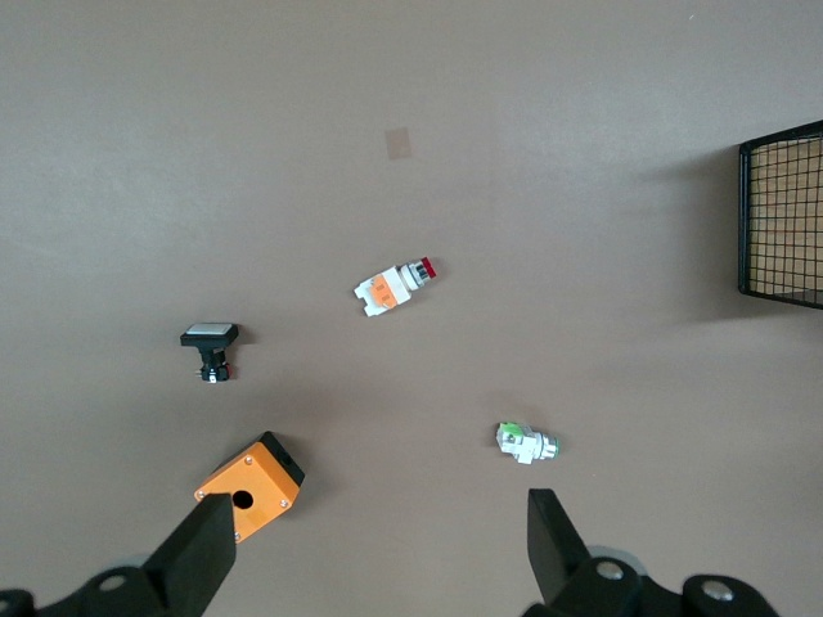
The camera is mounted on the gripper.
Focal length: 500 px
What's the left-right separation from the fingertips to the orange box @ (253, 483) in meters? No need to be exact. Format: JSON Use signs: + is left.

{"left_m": 0.15}

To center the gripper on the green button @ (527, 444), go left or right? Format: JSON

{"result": "right"}

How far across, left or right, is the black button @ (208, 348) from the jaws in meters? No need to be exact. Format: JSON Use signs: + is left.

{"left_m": 0.20}

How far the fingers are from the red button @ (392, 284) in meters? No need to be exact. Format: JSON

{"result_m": 0.35}

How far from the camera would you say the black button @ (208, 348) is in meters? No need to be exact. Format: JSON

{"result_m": 0.51}

